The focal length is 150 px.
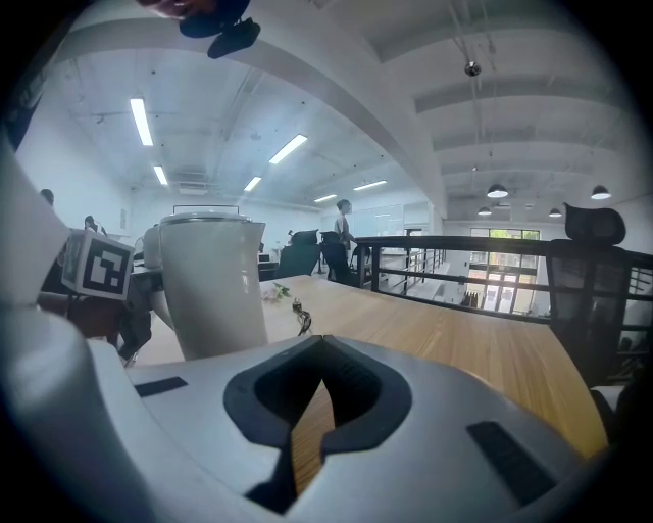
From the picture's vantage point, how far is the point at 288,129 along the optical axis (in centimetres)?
296.7

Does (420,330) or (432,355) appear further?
(420,330)

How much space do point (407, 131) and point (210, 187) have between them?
617.3 cm

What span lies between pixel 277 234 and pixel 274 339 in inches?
262.40

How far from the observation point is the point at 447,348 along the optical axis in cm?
27.3

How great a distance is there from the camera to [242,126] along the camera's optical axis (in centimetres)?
256.1

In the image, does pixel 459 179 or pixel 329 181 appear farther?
pixel 329 181

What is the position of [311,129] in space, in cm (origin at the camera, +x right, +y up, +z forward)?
(-35.3, 312.4, 303.7)

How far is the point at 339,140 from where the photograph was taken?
350.1 centimetres

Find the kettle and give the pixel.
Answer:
(209, 286)

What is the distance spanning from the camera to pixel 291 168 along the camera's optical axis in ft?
16.25

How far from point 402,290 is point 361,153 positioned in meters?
4.15

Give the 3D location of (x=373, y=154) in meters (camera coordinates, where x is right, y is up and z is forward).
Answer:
(1.466, 3.252, 4.128)

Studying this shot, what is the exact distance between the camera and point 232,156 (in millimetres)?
3670

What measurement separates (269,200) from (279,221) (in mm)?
958

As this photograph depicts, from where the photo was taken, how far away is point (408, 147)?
5.748ft

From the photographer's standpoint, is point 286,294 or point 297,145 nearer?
point 286,294

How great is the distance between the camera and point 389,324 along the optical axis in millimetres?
417
